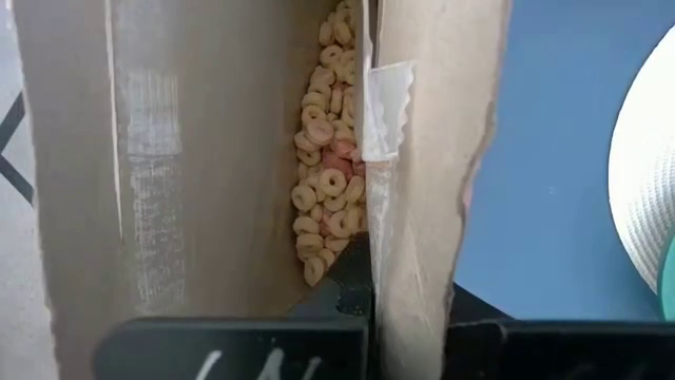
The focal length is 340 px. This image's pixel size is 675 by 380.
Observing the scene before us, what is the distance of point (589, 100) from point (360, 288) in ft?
1.123

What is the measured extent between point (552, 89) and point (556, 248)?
0.151 meters

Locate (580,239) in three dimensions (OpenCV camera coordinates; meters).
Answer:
(0.230, 0.043, 0.324)

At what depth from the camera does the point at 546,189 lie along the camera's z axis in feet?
1.063

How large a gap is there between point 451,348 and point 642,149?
368 millimetres

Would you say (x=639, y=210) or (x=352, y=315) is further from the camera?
(x=639, y=210)

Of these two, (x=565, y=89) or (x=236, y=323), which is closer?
(x=236, y=323)

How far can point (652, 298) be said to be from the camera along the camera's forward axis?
0.318 m

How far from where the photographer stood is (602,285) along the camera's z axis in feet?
1.065

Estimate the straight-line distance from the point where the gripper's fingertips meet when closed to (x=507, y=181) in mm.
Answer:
269

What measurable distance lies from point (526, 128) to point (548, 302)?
0.567 ft

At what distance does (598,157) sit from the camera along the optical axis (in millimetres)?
313

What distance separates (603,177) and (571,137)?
48 millimetres

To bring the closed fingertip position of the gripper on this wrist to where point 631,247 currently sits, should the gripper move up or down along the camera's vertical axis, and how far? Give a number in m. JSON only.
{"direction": "down", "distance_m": 0.031}

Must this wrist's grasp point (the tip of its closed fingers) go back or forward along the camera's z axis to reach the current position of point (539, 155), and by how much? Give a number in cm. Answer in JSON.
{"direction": "forward", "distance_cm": 21.2}

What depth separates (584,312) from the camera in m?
0.331

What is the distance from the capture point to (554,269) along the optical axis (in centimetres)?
33.1

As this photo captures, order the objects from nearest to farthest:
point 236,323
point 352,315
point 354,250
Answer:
point 236,323 → point 352,315 → point 354,250

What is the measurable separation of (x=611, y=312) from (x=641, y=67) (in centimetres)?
22.8

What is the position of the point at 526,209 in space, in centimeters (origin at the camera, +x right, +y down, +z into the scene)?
(18.1, 1.5, 32.9)

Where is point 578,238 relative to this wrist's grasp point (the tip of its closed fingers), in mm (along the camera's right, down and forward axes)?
(218, 23, 214)

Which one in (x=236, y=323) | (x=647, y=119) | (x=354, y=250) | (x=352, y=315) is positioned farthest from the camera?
(x=647, y=119)

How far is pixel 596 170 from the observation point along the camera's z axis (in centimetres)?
31.4

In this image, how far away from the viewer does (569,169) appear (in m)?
0.318

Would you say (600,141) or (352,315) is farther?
(600,141)

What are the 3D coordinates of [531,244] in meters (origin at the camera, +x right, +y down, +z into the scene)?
(0.187, 0.050, 0.333)

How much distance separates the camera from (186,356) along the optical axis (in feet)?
0.118
